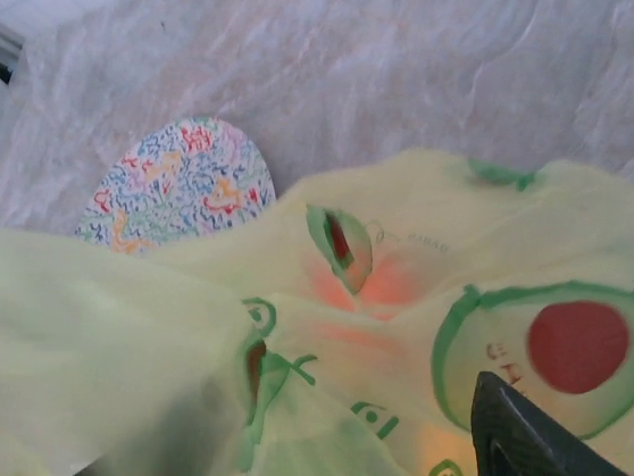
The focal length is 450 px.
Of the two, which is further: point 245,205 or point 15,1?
point 15,1

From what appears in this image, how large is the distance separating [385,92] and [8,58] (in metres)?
0.71

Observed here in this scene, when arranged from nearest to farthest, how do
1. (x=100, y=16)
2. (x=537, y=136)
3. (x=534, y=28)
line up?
(x=537, y=136)
(x=534, y=28)
(x=100, y=16)

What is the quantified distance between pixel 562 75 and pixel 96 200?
0.42 m

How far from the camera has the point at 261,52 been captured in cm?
40.3

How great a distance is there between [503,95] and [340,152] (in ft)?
0.38

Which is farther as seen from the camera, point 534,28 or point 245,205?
point 245,205

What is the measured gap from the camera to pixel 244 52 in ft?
1.36

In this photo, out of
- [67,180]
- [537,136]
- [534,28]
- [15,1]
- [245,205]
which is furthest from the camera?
[15,1]

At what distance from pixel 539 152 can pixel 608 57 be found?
6.7 centimetres

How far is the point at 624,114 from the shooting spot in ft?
0.75

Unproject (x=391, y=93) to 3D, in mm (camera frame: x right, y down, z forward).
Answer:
(53, -103, 315)

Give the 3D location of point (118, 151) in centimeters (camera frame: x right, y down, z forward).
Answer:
(-21.0, -9.2, 47.9)

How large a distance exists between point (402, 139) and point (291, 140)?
0.10m

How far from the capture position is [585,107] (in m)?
0.24

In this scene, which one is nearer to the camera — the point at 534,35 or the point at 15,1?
the point at 534,35

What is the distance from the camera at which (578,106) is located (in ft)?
0.80

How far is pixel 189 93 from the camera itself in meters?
0.44

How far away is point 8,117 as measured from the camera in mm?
660

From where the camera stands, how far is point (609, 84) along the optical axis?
9.37 inches

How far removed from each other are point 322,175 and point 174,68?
0.833 feet

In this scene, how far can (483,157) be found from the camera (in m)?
0.27

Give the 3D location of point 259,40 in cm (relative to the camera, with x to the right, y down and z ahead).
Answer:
(-5.3, -18.2, 41.0)
